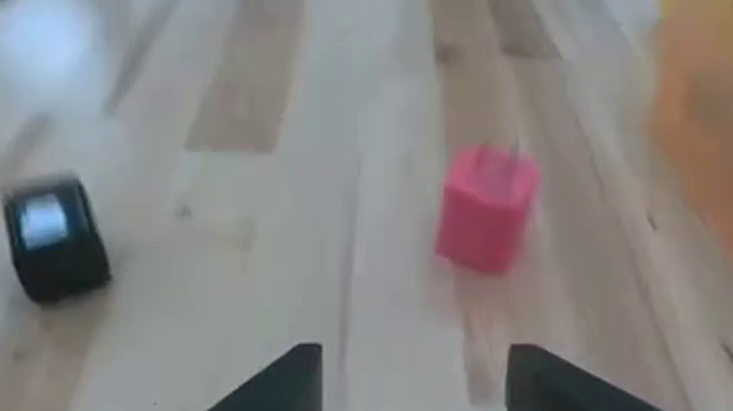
With 30 cm more along my pointing direction, would I still be short of the small black charger block? Write 1 for yes and 0 for no. 0
Tell me which way, left or right, the TCP should go for the small black charger block. Reply in plain English. To line up with the small black charger block, the gripper must shift left.
